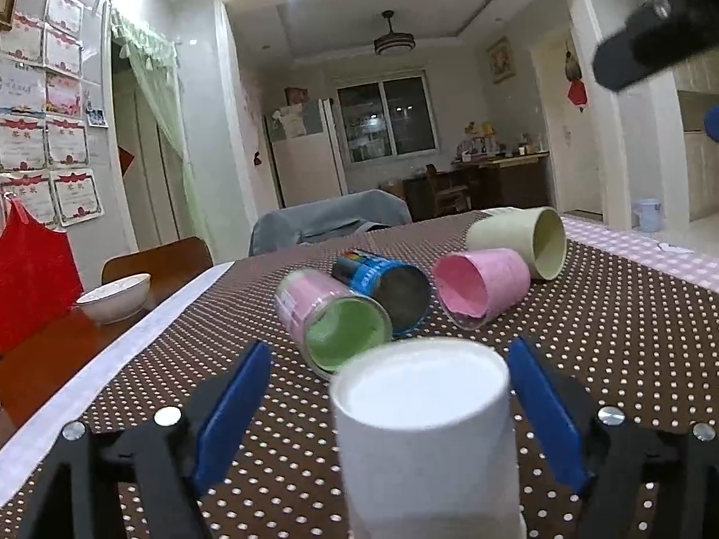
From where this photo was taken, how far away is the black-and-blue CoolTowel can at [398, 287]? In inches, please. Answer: 12.7 inches
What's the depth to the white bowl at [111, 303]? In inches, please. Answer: 19.3 inches
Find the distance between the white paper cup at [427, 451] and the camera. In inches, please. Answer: 3.0 inches
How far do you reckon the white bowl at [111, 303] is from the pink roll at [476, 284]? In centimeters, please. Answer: 59.4 centimeters
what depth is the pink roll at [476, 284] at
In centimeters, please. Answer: 29.6 centimeters
